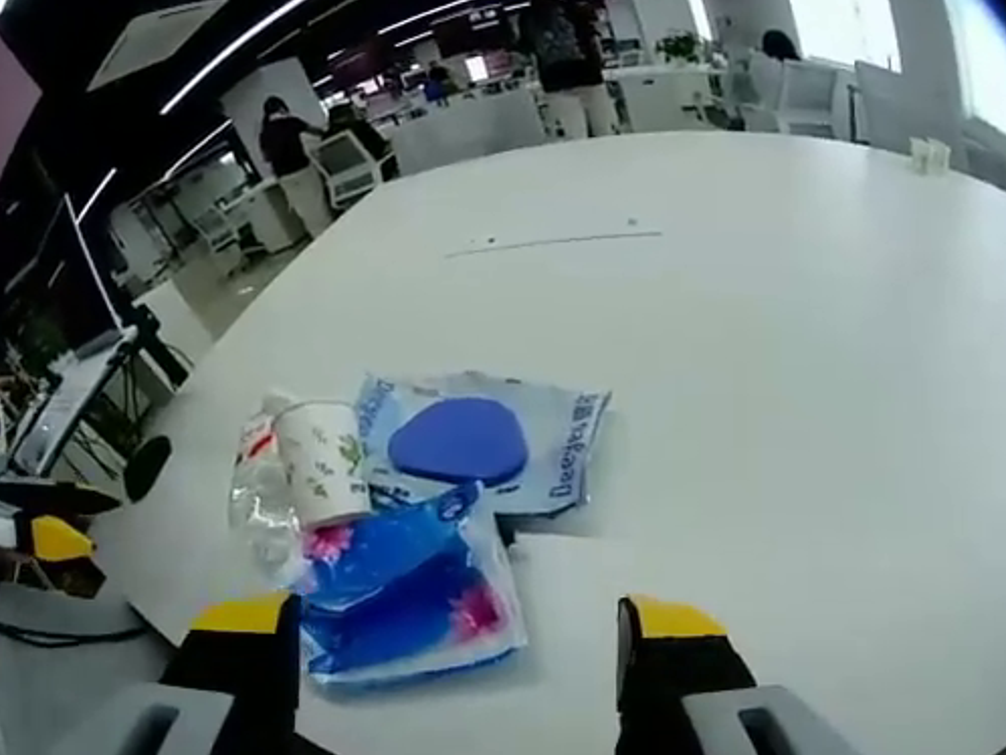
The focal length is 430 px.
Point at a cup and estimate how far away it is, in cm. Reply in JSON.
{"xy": [320, 447], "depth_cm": 27.4}
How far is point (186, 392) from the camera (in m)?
0.612
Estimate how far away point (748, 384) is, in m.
0.267
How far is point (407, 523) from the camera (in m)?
0.253
